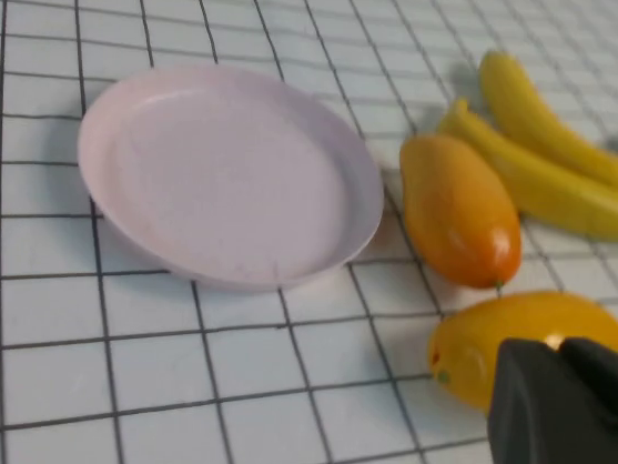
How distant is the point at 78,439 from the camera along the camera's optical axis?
0.288m

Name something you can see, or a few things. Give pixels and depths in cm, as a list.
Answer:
- bananas (543, 183): 43.7 cm
- yellower fruit (520, 331): 31.9 cm
- pink plate (226, 171): 40.5 cm
- redder fruit (459, 209): 36.7 cm

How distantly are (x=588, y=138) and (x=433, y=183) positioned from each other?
203mm

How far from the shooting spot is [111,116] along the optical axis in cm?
39.7

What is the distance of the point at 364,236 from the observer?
38.2 centimetres

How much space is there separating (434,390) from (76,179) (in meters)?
0.226

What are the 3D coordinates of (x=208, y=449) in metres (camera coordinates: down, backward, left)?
(0.097, -0.299, 0.045)

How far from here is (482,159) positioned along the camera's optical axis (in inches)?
17.54

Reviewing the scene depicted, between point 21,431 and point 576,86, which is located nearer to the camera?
point 21,431

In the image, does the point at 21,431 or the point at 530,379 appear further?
the point at 21,431

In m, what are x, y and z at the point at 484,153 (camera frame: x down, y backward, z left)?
(-0.051, -0.445, -0.115)

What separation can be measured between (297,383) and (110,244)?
0.122 meters

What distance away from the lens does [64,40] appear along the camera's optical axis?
44.1 centimetres

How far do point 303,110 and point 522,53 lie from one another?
228 mm

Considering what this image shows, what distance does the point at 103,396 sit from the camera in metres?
0.301

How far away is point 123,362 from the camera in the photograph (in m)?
0.314

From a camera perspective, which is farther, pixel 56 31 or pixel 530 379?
pixel 56 31

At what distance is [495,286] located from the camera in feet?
1.209
